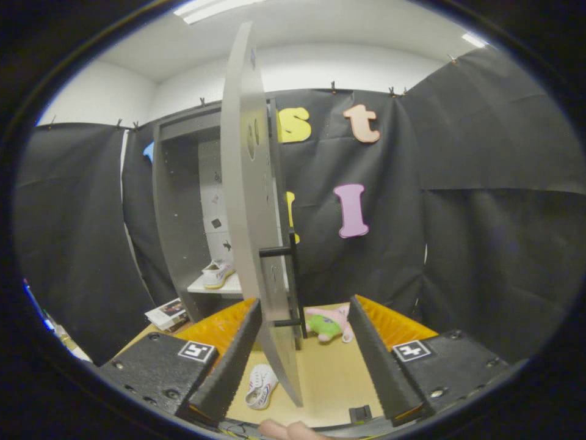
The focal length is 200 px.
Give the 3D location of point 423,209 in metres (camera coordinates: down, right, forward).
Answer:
(-0.069, 0.694, 0.902)

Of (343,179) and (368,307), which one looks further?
(343,179)

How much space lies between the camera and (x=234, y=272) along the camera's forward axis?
0.688 meters

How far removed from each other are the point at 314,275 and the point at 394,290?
1.562ft

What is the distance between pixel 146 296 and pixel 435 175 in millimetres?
1836

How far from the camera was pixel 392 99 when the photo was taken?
33.06 inches

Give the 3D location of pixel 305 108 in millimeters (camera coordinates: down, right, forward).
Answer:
(-688, 60, 918)

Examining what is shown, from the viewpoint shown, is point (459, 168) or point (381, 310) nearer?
point (381, 310)

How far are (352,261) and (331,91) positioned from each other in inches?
42.96

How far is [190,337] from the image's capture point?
0.081 m

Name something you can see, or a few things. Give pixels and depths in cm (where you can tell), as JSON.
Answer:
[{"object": "black bar handle", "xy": [297, 281]}, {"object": "grey shoe cabinet", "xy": [179, 201], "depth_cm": 59.9}]

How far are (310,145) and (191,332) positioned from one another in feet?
3.311

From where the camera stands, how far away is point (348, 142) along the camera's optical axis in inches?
36.52

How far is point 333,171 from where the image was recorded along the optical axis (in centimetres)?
94.9

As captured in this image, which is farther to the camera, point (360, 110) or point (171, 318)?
point (360, 110)

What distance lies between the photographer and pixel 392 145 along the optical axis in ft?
2.940

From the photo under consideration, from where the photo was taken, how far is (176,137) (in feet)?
1.537

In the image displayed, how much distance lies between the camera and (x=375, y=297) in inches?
39.23
